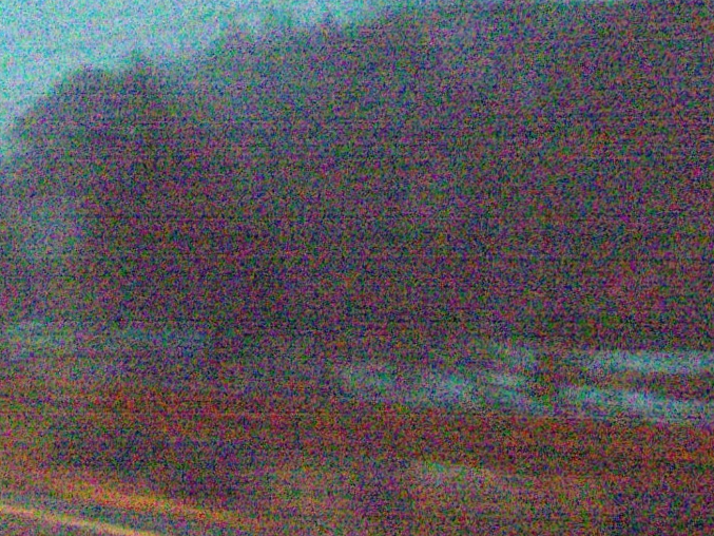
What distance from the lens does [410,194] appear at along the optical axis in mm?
28997

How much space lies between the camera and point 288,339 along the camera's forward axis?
137 feet

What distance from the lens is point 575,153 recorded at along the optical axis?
85.9ft

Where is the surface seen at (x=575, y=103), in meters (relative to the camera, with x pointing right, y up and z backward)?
(4.96, 3.76, -26.51)

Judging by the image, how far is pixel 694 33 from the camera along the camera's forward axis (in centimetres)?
2271

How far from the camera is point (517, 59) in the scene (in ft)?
88.8

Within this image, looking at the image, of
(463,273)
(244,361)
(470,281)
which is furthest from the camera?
(244,361)

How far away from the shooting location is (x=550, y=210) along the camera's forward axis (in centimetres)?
2730

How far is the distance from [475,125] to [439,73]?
1.66 meters

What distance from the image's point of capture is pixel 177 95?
3099 centimetres

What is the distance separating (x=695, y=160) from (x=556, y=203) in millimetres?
4052

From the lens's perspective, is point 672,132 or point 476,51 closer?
point 672,132

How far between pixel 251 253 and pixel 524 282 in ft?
26.5

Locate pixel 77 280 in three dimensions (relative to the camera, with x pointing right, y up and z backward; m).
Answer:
(-9.77, -0.42, -36.15)

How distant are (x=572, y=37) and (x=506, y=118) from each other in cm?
228

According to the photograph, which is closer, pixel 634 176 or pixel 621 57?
pixel 621 57

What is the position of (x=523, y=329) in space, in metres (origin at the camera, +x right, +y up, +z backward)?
(4.08, -1.52, -28.42)

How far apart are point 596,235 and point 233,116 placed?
13286mm

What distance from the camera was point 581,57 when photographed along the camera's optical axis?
25.8 meters

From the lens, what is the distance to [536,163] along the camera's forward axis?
28.1m

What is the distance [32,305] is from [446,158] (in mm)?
15622

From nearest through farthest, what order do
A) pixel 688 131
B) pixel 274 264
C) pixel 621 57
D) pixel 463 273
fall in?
pixel 688 131 → pixel 621 57 → pixel 463 273 → pixel 274 264

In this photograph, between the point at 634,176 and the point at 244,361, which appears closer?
the point at 634,176
